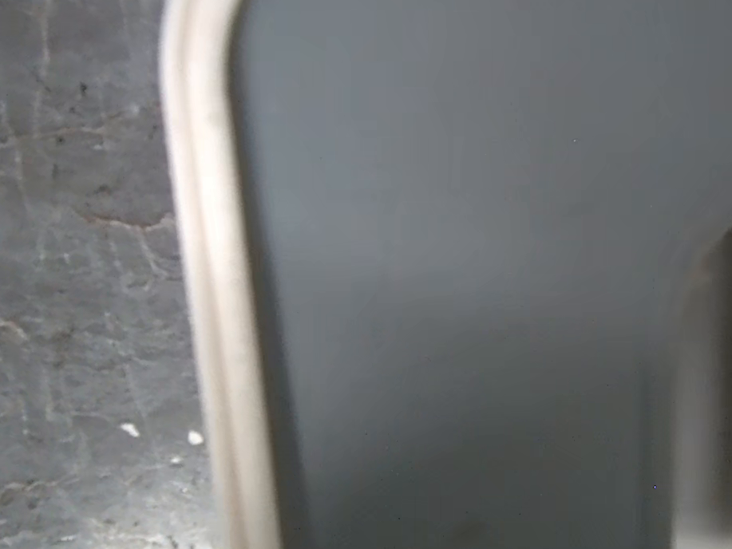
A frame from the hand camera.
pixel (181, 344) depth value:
0.121 meters
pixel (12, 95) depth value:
0.124 meters
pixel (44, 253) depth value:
0.125 meters
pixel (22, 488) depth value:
0.129 meters
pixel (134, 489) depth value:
0.125 meters
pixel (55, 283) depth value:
0.125 meters
